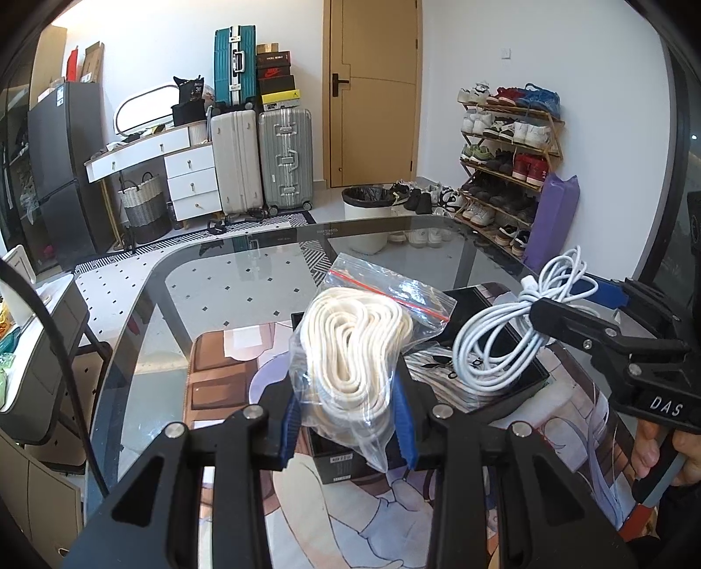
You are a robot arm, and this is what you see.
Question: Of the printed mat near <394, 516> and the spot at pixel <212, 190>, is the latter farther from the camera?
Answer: Yep.

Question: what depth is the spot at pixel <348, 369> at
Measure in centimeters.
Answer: 10.5 centimeters.

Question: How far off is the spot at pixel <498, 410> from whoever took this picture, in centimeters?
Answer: 15.4 centimeters.

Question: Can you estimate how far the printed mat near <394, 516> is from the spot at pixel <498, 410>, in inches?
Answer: 4.2 inches.

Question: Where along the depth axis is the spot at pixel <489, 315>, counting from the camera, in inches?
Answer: 5.4 inches.

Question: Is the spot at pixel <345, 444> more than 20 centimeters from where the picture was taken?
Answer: Nope.

